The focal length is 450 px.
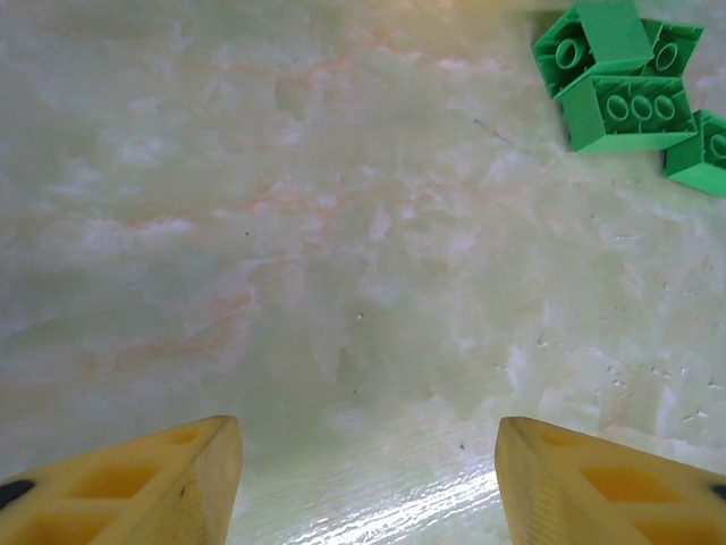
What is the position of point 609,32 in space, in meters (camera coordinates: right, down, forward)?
(0.116, -0.113, 0.208)

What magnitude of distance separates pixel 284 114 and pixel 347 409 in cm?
12.1

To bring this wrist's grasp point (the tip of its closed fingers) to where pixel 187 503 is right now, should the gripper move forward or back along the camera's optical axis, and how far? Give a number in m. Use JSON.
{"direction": "back", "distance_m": 0.027}

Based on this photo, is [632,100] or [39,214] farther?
[632,100]

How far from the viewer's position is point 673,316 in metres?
0.229

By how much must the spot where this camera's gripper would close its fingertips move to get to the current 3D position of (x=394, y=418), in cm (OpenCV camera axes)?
(1.1, 2.7, 7.9)

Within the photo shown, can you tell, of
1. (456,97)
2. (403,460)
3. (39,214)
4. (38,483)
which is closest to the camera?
(38,483)

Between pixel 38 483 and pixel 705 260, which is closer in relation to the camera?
pixel 38 483

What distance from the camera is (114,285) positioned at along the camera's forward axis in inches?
6.02

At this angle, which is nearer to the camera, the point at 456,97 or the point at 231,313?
the point at 231,313

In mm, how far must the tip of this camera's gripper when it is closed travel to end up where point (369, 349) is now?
81

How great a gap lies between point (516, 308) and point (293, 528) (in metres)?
0.128

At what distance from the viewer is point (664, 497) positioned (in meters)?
0.063

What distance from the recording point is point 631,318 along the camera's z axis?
0.220 meters

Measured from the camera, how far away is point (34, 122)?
155mm

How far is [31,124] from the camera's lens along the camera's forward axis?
0.154 metres

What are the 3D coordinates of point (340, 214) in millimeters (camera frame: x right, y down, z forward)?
(-9, -24, 184)

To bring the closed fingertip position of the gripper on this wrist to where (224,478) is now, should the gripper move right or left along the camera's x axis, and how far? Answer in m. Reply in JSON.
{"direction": "left", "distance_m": 0.027}

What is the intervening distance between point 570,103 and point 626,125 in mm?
31

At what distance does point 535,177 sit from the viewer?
218 mm

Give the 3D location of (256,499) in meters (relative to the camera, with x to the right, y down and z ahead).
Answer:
(-0.037, 0.079, 0.154)

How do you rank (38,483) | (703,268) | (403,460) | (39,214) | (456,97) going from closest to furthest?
(38,483), (39,214), (403,460), (456,97), (703,268)

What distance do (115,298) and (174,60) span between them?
0.095 m

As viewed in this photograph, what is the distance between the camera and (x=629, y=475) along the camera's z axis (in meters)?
0.070

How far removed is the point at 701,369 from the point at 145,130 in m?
0.284

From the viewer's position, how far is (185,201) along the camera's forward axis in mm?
165
